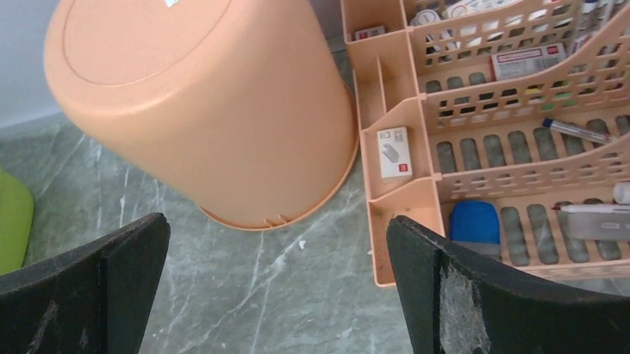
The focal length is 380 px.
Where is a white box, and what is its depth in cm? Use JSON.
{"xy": [395, 157], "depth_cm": 38.1}
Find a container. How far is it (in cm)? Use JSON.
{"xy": [196, 80], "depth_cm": 22.8}
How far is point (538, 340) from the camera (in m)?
0.062
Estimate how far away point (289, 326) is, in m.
0.398
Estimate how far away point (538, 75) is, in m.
0.319
